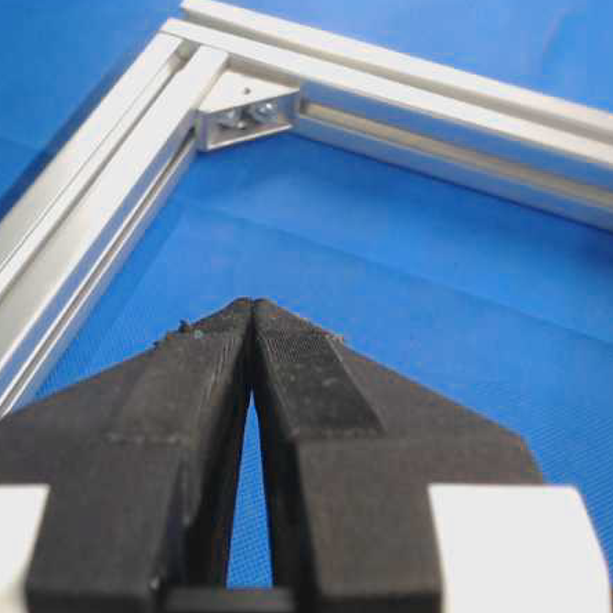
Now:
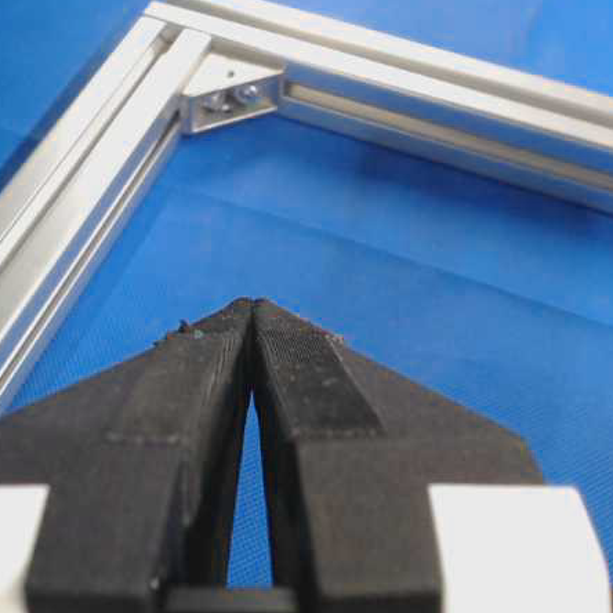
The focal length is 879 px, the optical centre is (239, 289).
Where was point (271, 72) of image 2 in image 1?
[286, 90]
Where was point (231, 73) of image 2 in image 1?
[246, 91]
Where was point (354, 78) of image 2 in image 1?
[371, 96]
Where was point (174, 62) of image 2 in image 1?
[190, 79]
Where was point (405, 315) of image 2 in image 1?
[420, 335]
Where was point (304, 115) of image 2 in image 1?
[320, 133]
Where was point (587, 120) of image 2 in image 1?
[606, 142]
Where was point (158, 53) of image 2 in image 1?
[174, 70]
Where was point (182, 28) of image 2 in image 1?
[199, 45]
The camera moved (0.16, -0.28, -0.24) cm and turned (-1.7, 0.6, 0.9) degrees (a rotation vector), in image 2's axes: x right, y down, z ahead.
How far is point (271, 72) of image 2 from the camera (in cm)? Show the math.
Match in image 1: (286, 90)
Lens distortion: small
Without the rotation = (286, 90) rotated by (1.7, -0.6, -0.9) degrees = (274, 62)
Parallax in y = 62 − 72 = -10 px
Pixels from centre = 62 − 289 = -227 px
Depth = (focal length × move down − pixels from centre × move ahead) ÷ parallax = (879 × (-0.28) − (-227) × (-0.24)) ÷ (-10) = (-246.12 − 54.48) ÷ (-10) = -300.6 ÷ (-10) = 30.1 cm
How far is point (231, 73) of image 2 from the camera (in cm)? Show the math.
Match in image 1: (246, 91)
Lens distortion: small
Without the rotation = (246, 91) rotated by (1.7, -0.6, -0.9) degrees = (233, 63)
Parallax in y = 63 − 73 = -10 px
Pixels from centre = 63 − 289 = -226 px
Depth = (focal length × move down − pixels from centre × move ahead) ÷ parallax = (879 × (-0.28) − (-226) × (-0.24)) ÷ (-10) = (-246.12 − 54.24) ÷ (-10) = -300.36 ÷ (-10) = 30.0 cm
